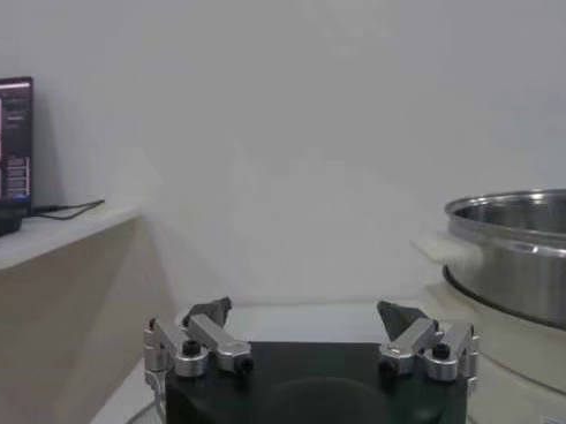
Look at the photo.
* **farther-by pixel x=439, y=112 vs pixel x=552, y=396:** 35.4cm
* **pixel x=84, y=99 depth estimate:** 69.2cm
* **pixel x=95, y=75 observed depth:** 68.3cm
